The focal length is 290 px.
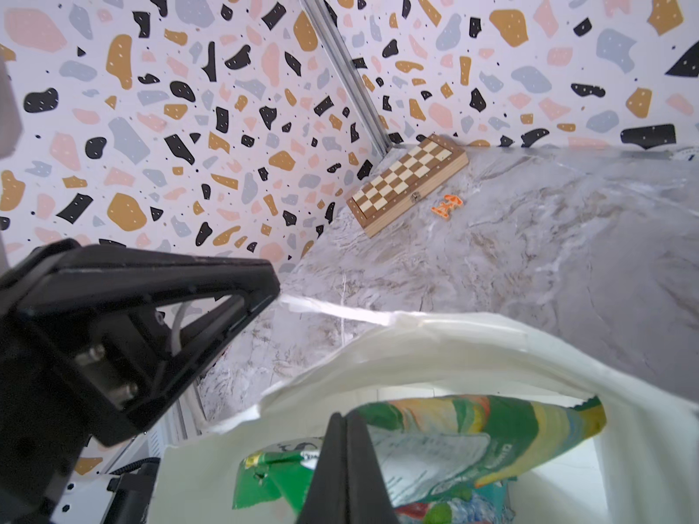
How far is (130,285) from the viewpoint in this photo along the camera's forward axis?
0.104 m

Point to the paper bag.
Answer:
(524, 345)

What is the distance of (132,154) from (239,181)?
0.625 feet

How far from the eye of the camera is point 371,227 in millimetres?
592

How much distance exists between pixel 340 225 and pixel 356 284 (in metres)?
0.184

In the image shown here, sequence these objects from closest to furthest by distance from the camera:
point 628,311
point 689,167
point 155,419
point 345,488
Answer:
point 345,488, point 155,419, point 628,311, point 689,167

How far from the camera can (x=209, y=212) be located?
623 mm

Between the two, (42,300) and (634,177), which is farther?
(634,177)

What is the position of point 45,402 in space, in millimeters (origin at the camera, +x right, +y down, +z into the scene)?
(-101, 44, 97)

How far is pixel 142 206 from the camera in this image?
553 mm

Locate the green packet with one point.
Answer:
(456,436)

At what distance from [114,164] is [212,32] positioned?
0.289 meters

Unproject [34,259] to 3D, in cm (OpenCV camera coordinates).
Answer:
(-13.7, -0.1, 12.6)

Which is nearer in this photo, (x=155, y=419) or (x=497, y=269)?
(x=155, y=419)

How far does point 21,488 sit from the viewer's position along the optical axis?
86 millimetres

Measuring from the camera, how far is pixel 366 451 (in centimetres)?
7.5

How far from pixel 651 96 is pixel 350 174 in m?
0.571

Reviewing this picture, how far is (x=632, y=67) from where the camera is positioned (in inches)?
14.73

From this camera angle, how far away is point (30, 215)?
469 mm
